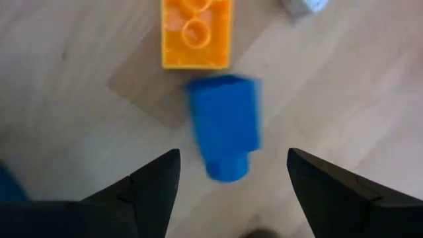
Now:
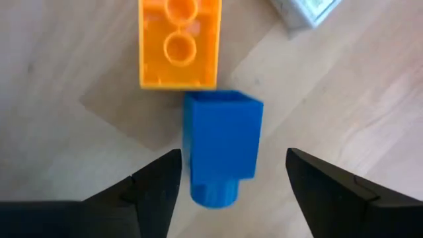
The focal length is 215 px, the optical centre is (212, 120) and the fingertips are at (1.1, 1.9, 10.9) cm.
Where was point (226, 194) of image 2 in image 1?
[236, 168]
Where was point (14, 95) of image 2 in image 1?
[50, 80]
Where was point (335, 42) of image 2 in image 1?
[335, 27]
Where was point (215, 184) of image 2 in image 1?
[224, 160]
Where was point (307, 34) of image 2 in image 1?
[309, 20]
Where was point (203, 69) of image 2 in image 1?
[217, 52]
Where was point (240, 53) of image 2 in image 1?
[247, 40]
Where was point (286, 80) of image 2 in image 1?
[290, 64]
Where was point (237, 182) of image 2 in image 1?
[246, 156]
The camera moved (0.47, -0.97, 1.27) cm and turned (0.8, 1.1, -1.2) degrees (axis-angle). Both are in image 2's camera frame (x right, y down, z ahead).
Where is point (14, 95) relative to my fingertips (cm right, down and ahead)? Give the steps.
Match in image 1: (50, 80)
Lens distortion: small
Corrected for the turn = (50, 80) rotated by (-0.8, -1.1, 1.2) degrees = (45, 79)
Shift in x = 45 - 14 = 31 px
Pixels from centre = 45 - 212 = -167 px
Depth = (focal length · move right - pixels from centre · move ahead) / shift = (215 · 0.47 - (-167) · 1.27) / 31 = (101.05 - (-212.09)) / 31 = 313.14 / 31 = 10.1 cm
Right of the camera = (x - centre x) · depth / focal length = (14 - 212) · 10.1 / 215 = -9.3 cm
Down from the camera = (y - centre y) · depth / focal length = (95 - 120) · 10.1 / 215 = -1.2 cm
Offset = (right, down, depth) - fingertips = (-9.3, -1.2, 10.1) - (1.1, 1.9, 10.9) = (-10.4, -3.1, -0.8) cm
Between the fingers? no
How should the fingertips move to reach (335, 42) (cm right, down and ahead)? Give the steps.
Match in image 1: (335, 27)
Lens distortion: small
Corrected for the turn = (335, 27) rotated by (-0.8, -1.1, 1.2) degrees = (331, 34)
Shift in y = 34 - 42 = -8 px, too small to triangulate
Depth by eye ≈ 13.0 cm
Right of the camera = (x - centre x) · depth / focal length = (335 - 212) · 13.0 / 215 = 7.4 cm
Down from the camera = (y - centre y) · depth / focal length = (42 - 120) · 13.0 / 215 = -4.7 cm
Offset = (right, down, depth) - fingertips = (7.4, -4.7, 13.0) - (1.1, 1.9, 10.9) = (6.3, -6.6, 2.1) cm
Between the fingers? no
